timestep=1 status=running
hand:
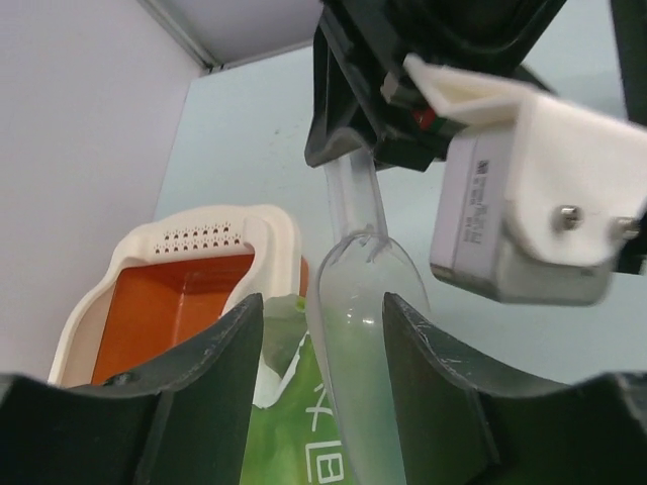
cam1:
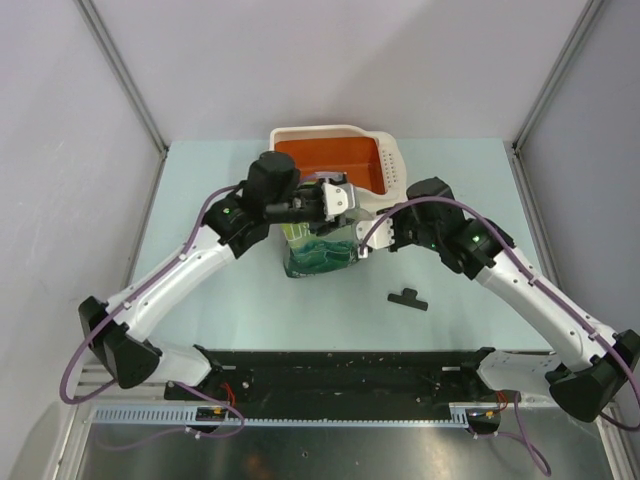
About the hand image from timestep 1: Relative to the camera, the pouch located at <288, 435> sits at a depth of 24.5 centimeters.
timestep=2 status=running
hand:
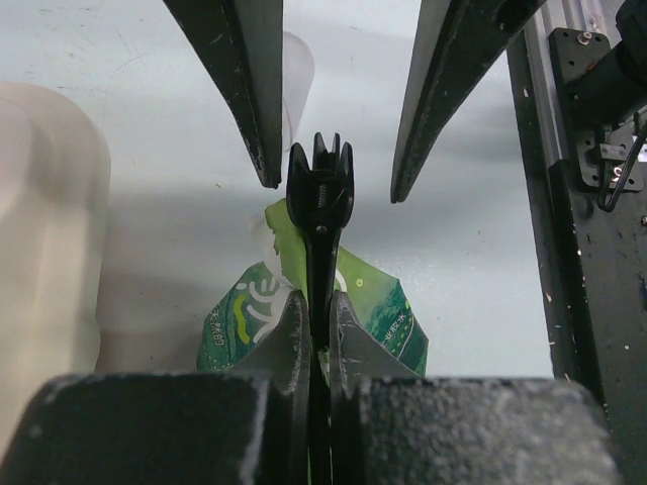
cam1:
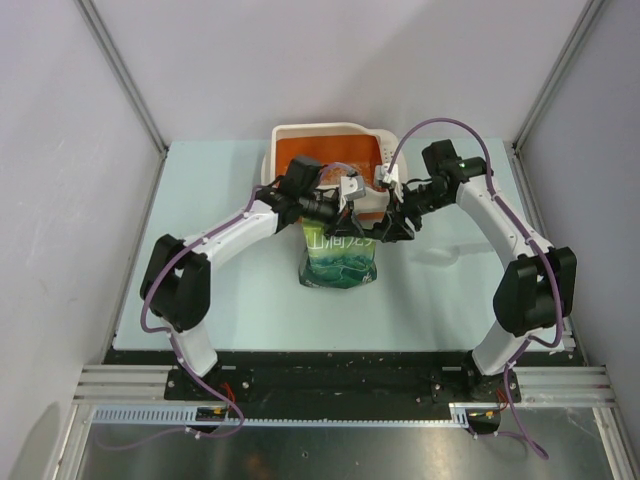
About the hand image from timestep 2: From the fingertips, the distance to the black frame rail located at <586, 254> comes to 32.9 centimeters.
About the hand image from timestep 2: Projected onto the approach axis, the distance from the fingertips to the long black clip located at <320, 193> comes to 2.8 centimeters.
